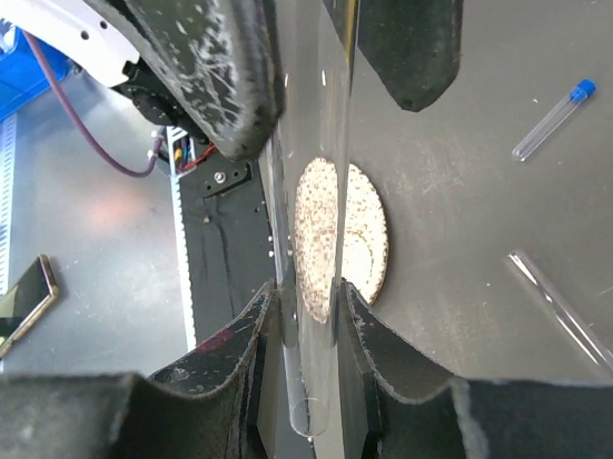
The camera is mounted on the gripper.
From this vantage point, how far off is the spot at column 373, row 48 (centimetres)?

10.1 cm from the camera.

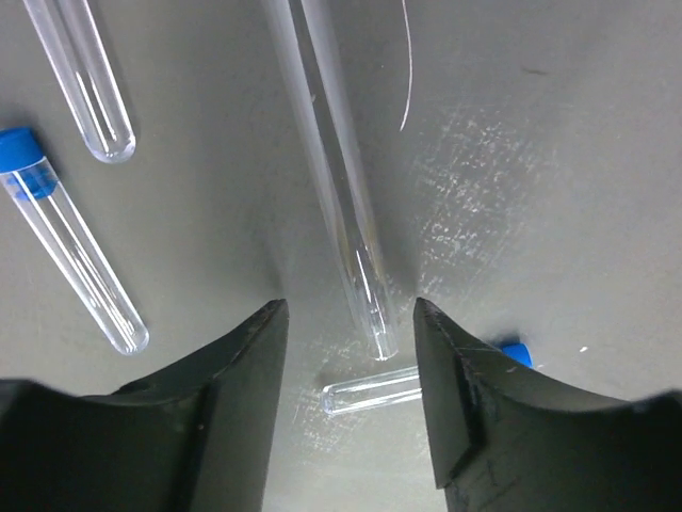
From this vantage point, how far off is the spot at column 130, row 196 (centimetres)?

13.0 cm from the camera.

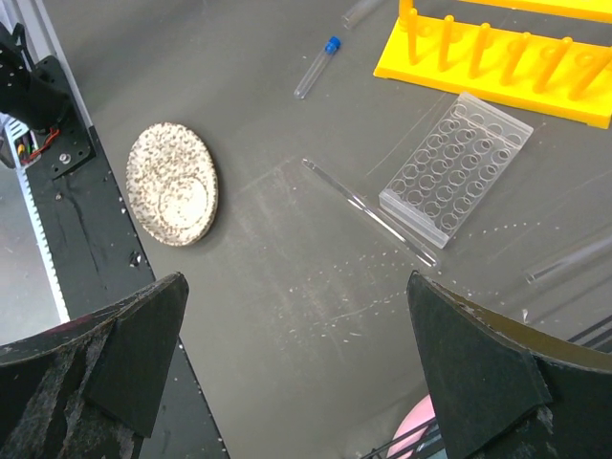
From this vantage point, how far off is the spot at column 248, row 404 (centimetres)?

37.5 cm from the camera.

